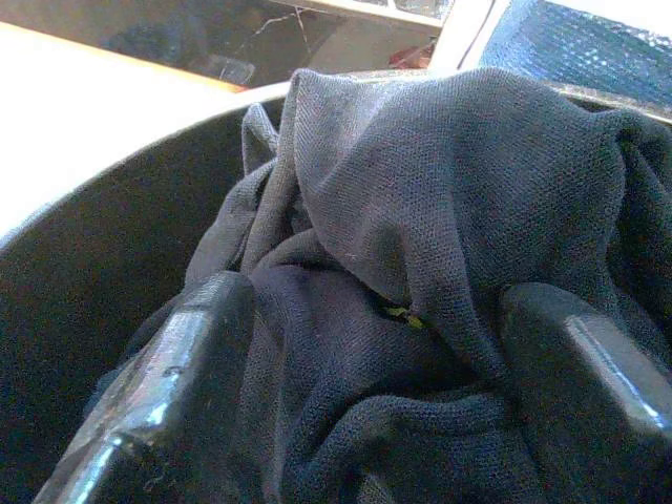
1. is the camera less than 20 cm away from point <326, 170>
Yes
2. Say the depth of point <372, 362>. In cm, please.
The depth is 9.3 cm.
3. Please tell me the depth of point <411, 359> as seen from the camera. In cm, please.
Close to 9.5 cm.
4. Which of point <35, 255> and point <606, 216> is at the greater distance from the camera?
Point <35, 255>, by depth.
